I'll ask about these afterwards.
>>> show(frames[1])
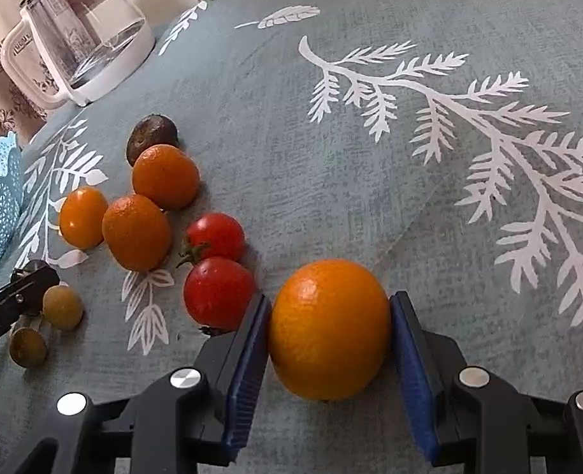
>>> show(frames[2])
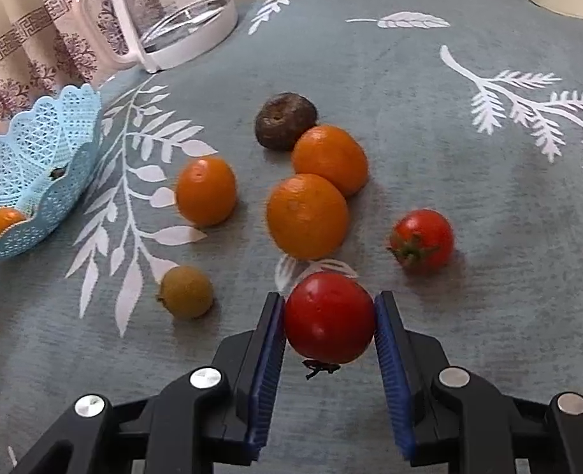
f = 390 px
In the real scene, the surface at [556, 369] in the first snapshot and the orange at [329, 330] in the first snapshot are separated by 7.0 centimeters, point to point.
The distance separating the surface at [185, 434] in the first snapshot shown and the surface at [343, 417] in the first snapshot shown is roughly 6.5 centimeters.
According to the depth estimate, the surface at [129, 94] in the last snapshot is 43.0 centimeters from the camera.
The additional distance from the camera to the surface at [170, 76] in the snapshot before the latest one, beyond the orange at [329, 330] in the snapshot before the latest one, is 24.9 centimeters.
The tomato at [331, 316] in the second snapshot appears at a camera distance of 10.8 centimeters.
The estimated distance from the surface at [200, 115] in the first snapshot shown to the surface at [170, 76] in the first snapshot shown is 11.3 centimeters.
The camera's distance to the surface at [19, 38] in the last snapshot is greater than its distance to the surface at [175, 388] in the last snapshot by 52.4 centimeters.
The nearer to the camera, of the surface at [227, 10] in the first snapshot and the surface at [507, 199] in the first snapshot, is the surface at [507, 199] in the first snapshot.
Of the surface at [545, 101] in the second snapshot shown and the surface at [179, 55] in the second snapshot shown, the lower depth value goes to the surface at [545, 101] in the second snapshot shown.
